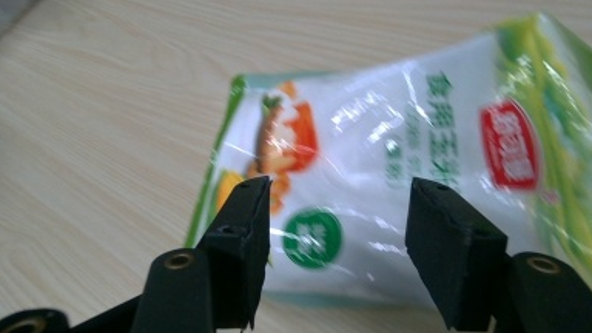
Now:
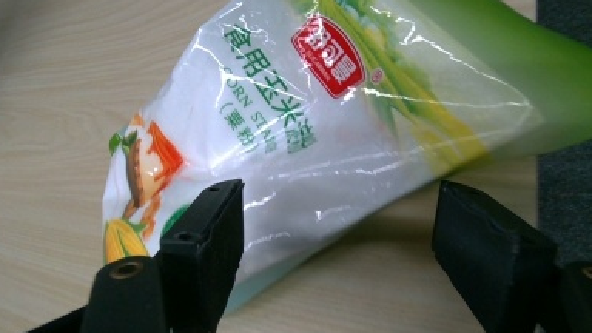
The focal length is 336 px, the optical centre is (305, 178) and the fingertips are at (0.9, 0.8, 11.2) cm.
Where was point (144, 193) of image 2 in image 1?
[267, 161]
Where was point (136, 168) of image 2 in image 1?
[267, 132]
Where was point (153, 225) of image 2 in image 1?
[280, 207]
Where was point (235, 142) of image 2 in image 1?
[380, 169]
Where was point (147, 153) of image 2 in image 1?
[284, 124]
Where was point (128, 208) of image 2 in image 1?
[250, 169]
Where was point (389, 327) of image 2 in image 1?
out of view
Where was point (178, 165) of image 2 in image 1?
[313, 155]
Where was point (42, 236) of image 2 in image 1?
[108, 154]
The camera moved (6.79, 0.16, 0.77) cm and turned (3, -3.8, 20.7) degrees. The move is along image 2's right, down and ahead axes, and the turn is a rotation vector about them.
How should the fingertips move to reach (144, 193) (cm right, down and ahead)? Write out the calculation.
In image 1: (267, 161)
Lens distortion: small
With the camera's turn undone = (267, 161) rotated by (-3, 3.8, -20.7) degrees = (289, 189)
Shift in x = 289 - 144 = 145 px
Pixels from centre = 289 - 305 = -16 px
Depth = (focal length × move right - pixels from centre × move ahead) / shift = (336 × 6.79 - (-16) × 0.77) / 145 = (2281.44 - (-12.32)) / 145 = 2293.76 / 145 = 15.8 cm
Right of the camera = (x - centre x) × depth / focal length = (144 - 305) × 15.8 / 336 = -7.6 cm
Down from the camera = (y - centre y) × depth / focal length = (193 - 178) × 15.8 / 336 = 0.7 cm
Offset = (right, down, depth) - fingertips = (-7.6, 0.7, 15.8) - (0.9, 0.8, 11.2) = (-8.5, -0.1, 4.6) cm
Would the fingertips close on that exact spot? no
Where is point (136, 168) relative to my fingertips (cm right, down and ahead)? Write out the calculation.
In image 1: (267, 132)
Lens distortion: small
With the camera's turn undone = (267, 132) rotated by (-3, 3.8, -20.7) degrees = (279, 162)
Shift in x = 279 - 136 = 143 px
Pixels from centre = 279 - 305 = -26 px
Depth = (focal length × move right - pixels from centre × move ahead) / shift = (336 × 6.79 - (-26) × 0.77) / 143 = (2281.44 - (-20.02)) / 143 = 2301.46 / 143 = 16.1 cm
Right of the camera = (x - centre x) × depth / focal length = (136 - 305) × 16.1 / 336 = -8.1 cm
Down from the camera = (y - centre y) × depth / focal length = (168 - 178) × 16.1 / 336 = -0.5 cm
Offset = (right, down, depth) - fingertips = (-8.1, -0.5, 16.1) - (0.9, 0.8, 11.2) = (-9.0, -1.3, 4.9) cm
Would the fingertips close on that exact spot? no
